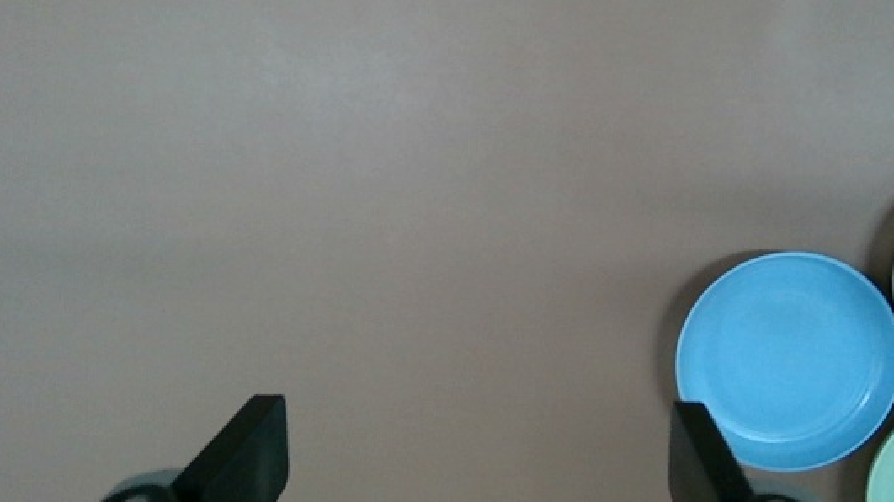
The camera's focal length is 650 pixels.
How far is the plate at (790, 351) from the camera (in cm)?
58.5
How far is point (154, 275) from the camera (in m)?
0.605
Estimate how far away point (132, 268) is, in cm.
60.5
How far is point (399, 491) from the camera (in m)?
0.612
